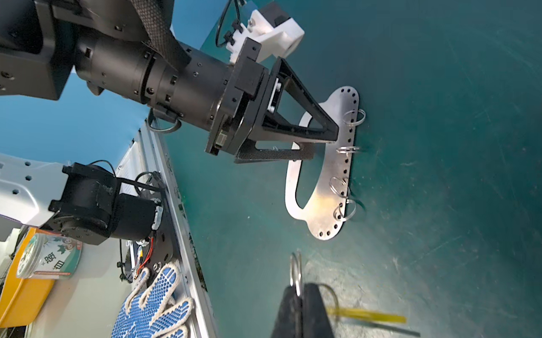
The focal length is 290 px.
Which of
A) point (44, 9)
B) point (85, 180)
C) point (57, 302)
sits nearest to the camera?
point (44, 9)

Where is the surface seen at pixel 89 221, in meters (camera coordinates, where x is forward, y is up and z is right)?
(0.411, -0.060, -0.234)

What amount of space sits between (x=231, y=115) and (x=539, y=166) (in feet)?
0.66

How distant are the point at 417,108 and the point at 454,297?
0.455 feet

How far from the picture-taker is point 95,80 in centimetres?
21.6

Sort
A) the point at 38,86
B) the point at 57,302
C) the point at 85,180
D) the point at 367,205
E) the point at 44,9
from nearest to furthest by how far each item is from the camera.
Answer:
the point at 44,9
the point at 38,86
the point at 367,205
the point at 85,180
the point at 57,302

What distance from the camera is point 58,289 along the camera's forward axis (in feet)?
2.47

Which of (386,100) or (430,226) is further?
(386,100)

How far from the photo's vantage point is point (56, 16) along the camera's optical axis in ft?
0.59

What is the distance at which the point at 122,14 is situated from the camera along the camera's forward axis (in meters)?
0.18

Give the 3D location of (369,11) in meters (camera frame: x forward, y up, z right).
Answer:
(0.307, 0.172, 0.116)

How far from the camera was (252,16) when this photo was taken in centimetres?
25.7

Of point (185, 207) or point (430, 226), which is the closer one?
point (430, 226)

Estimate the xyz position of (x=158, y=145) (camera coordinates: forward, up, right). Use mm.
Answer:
(624, 51, -232)

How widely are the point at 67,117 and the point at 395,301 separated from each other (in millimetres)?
732

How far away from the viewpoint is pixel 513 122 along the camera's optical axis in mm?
183

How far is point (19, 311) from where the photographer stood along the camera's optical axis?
0.75 metres

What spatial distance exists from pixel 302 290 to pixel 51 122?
2.493ft

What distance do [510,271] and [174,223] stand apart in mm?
422

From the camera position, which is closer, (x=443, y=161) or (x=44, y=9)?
(x=44, y=9)

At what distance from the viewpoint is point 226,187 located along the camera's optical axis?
408mm

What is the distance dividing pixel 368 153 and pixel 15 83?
265mm

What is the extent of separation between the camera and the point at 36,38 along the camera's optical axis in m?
0.19
